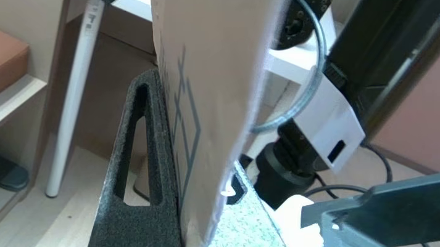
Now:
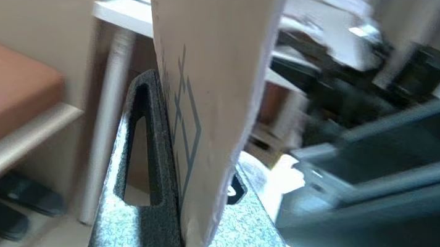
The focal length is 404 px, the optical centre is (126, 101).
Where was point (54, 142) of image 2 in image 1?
[19, 116]
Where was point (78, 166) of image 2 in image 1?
[44, 140]
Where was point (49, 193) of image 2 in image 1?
[14, 167]
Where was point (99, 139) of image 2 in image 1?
[68, 110]
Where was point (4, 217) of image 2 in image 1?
out of view
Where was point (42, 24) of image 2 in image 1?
out of view
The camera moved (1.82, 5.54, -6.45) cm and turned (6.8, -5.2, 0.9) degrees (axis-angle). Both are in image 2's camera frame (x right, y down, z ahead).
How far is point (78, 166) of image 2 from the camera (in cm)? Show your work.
Match in image 1: (44, 140)
Lens distortion: small
Without the rotation = (44, 140) rotated by (-6.8, 5.2, -0.9) degrees = (81, 189)
Parallax in y = 189 − 166 = 23 px
Pixels from centre = 189 − 101 = 88 px
Depth = (focal length × move down − pixels from centre × move ahead) ÷ parallax = (404 × 5.54 − 88 × (-6.45)) ÷ 23 = (2238.16 − (-567.6)) ÷ 23 = 2805.76 ÷ 23 = 122.0 cm
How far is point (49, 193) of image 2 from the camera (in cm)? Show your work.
Match in image 1: (14, 167)
Lens distortion: small
Without the rotation = (14, 167) rotated by (-6.8, 5.2, -0.9) degrees = (52, 217)
Parallax in y = 217 − 193 = 24 px
Pixels from centre = 217 − 101 = 116 px
Depth = (focal length × move down − pixels from centre × move ahead) ÷ parallax = (404 × 5.54 − 116 × (-6.45)) ÷ 24 = (2238.16 − (-748.2)) ÷ 24 = 2986.36 ÷ 24 = 124.4 cm
